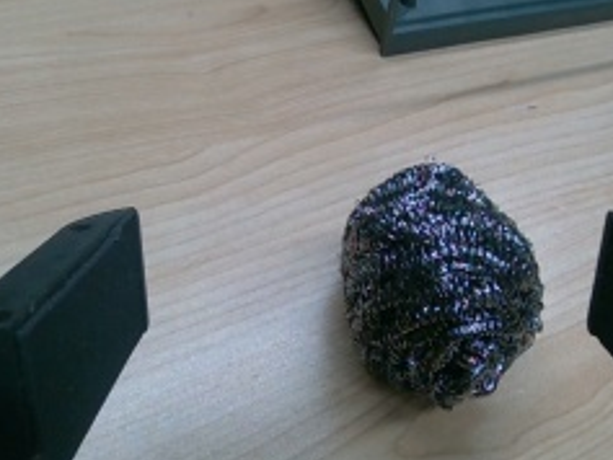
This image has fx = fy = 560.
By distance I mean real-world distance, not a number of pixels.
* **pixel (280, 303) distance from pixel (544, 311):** 9.0 cm
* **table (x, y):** (27, 63)
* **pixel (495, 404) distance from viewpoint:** 16.8 cm
